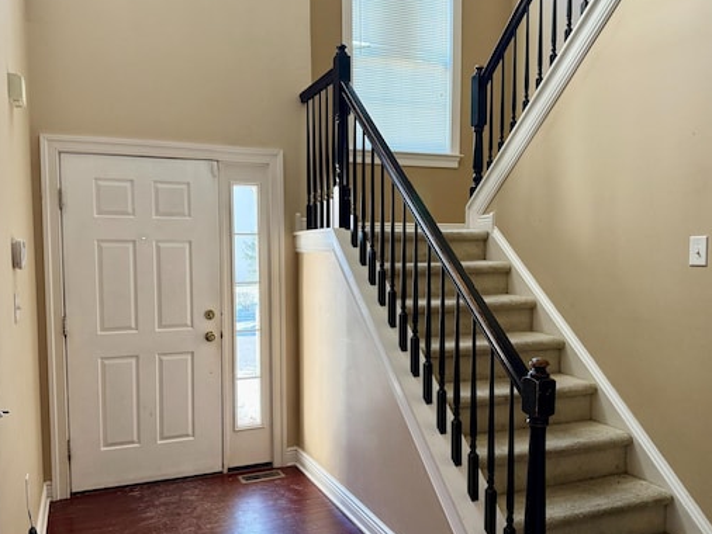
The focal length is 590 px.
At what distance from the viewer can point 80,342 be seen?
10.9 feet

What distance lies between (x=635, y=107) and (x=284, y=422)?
105 inches

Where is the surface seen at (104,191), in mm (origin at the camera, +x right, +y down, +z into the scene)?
(-1445, -431, 3375)

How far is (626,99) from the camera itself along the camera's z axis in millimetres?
2801

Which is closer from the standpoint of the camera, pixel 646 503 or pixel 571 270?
pixel 646 503

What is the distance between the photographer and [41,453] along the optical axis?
3.16m

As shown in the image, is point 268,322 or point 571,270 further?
point 268,322

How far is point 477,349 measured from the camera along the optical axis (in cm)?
286

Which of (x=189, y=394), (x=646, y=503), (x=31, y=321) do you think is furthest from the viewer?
(x=189, y=394)

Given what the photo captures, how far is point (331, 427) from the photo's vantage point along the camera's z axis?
3314 millimetres

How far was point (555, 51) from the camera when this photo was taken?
3.28 metres

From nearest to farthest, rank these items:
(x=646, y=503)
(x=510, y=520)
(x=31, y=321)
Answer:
(x=510, y=520) < (x=646, y=503) < (x=31, y=321)

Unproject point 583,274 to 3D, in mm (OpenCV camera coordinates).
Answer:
(1150, 42, 3021)

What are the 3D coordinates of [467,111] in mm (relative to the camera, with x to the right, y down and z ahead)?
(920, -1278, 4957)

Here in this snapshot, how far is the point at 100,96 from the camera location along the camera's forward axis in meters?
3.35

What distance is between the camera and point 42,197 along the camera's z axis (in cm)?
322

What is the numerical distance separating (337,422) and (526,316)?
1.21 meters

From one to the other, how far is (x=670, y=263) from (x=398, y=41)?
9.83ft

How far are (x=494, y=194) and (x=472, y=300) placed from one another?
1.70 m

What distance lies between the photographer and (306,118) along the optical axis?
3853 mm

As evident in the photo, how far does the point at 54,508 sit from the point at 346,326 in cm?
189

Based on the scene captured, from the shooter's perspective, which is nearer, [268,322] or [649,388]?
[649,388]

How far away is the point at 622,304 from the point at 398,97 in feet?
8.73
